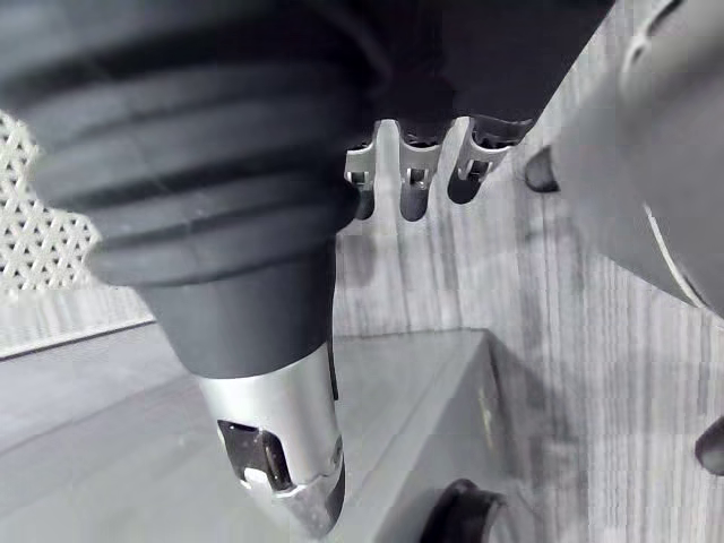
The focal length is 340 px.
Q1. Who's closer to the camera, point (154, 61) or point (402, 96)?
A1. Point (154, 61)

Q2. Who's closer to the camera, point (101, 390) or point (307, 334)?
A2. Point (307, 334)

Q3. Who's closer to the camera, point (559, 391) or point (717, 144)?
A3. Point (717, 144)

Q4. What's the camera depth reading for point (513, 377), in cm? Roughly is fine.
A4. About 61cm

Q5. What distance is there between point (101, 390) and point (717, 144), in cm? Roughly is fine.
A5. About 72cm

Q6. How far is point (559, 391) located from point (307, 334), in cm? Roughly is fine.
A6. About 66cm

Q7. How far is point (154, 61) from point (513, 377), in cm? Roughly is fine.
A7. About 68cm

